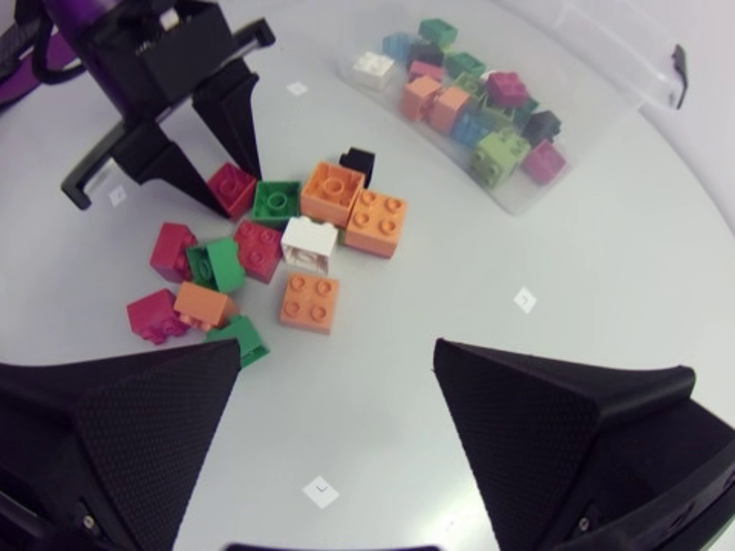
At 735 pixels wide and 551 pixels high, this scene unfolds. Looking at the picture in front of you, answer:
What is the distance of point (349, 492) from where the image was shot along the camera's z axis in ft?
0.611

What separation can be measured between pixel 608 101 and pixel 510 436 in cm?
17.1

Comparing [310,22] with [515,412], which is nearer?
[515,412]

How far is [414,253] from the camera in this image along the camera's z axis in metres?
0.250

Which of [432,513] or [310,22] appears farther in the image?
[310,22]

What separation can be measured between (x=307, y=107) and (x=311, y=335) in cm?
20.9

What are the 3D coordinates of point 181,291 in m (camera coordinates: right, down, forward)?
(-0.111, 0.011, 0.188)

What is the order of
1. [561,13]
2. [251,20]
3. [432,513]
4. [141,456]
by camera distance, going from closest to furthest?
[141,456] < [432,513] < [561,13] < [251,20]

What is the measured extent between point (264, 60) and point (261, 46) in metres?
0.163

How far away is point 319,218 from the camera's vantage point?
21.6cm

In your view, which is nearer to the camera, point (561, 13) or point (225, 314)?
point (225, 314)

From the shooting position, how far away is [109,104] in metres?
0.281

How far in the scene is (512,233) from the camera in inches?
10.49

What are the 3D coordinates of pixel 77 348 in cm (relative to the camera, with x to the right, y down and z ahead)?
(-21.7, 5.9, 19.2)

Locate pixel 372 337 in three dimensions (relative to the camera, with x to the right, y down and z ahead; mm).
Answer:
(4, 40, 225)

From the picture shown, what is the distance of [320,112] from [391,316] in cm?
19.5

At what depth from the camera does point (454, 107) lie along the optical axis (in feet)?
0.773

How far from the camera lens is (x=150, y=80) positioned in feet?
0.328

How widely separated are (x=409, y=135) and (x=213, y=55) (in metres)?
0.209

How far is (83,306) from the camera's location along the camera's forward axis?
0.203m

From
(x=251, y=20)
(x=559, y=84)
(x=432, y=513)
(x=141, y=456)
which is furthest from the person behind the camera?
(x=251, y=20)

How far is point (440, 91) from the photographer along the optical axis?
232mm

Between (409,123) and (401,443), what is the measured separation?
258mm
